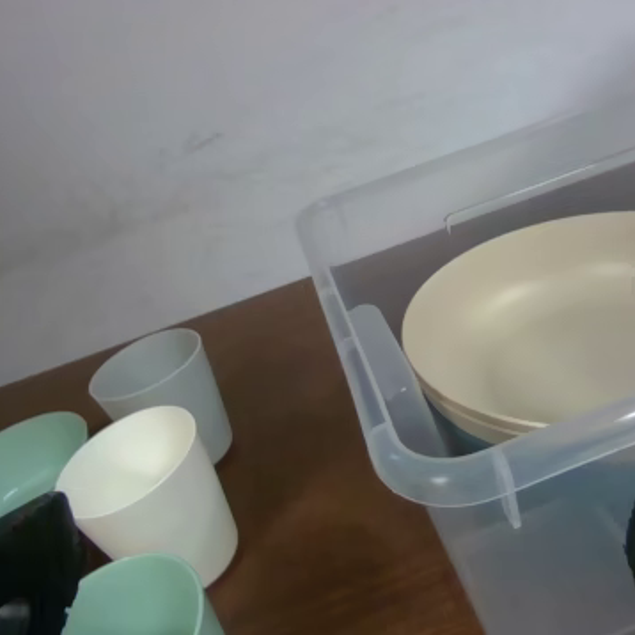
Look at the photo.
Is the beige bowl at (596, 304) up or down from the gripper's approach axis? Shift down.
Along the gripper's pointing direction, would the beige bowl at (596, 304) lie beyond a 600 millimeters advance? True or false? false
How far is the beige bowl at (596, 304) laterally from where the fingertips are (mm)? Something like 153 millimeters right.
